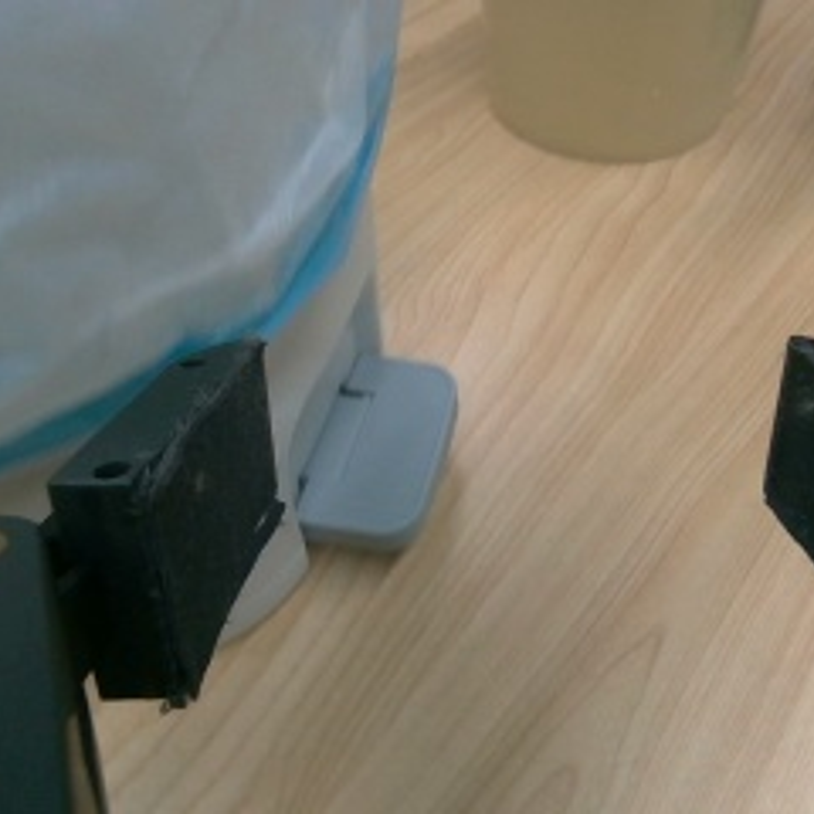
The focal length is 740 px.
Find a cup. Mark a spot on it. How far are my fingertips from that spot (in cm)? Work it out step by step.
Where the fingertips would meet: pixel (537, 420), depth ≈ 11.2 cm
Cup: pixel (612, 69), depth ≈ 34.3 cm
Ahead = object depth - fingertip depth = 34.3 - 11.2 = 23.1 cm
Right of the fingertips ≈ 5.6 cm
Down from the fingertips ≈ -16.0 cm
Straight-line distance = √(ahead² + right² + down²) = √(23.1² + 5.6² + (-16.0)²) = 28.7 cm
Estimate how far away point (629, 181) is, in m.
0.375
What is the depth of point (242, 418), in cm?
9.6
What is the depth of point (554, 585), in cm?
23.8
